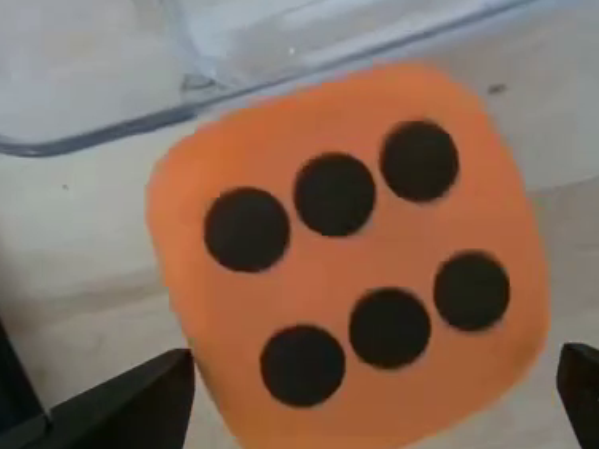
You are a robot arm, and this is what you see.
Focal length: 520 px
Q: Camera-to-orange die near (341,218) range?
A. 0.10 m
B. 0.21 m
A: A
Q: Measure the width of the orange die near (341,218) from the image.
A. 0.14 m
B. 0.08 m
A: B
